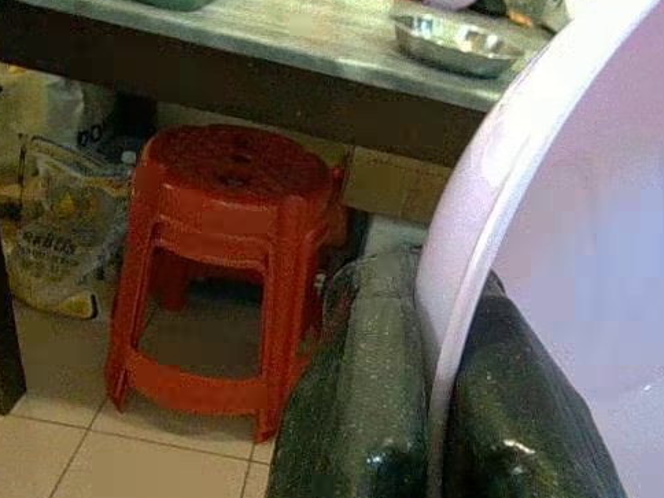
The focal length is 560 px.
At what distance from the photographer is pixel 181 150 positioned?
2.900ft

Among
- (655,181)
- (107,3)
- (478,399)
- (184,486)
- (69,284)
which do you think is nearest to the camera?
(478,399)

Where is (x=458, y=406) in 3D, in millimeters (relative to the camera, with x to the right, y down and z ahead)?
(14, 18, 62)

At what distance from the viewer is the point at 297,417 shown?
0.199 feet

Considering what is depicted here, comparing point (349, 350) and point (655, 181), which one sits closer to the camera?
point (349, 350)

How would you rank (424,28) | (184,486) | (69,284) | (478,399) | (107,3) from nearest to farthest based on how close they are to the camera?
(478,399)
(107,3)
(424,28)
(184,486)
(69,284)

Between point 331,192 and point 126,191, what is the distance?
15.53 inches

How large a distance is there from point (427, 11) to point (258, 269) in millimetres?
509

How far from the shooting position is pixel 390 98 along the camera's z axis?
0.561 metres

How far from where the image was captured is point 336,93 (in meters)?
0.568

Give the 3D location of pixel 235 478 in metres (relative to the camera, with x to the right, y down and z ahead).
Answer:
(-0.164, 0.390, 0.954)

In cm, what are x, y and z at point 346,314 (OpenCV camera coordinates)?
(0.2, 0.9, 7.2)

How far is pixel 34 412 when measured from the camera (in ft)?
3.236

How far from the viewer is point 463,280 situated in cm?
6.4

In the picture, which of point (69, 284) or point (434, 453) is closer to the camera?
point (434, 453)

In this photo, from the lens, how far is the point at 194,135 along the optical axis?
0.928 meters

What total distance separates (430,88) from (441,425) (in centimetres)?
52.2

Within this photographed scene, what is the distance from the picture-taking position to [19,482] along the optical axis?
0.889 metres

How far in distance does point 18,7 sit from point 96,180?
0.452 m

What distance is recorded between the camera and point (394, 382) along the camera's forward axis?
6.0 cm

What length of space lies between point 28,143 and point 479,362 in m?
1.166

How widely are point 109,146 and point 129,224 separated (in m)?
0.456

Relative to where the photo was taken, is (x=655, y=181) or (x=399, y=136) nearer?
(x=655, y=181)
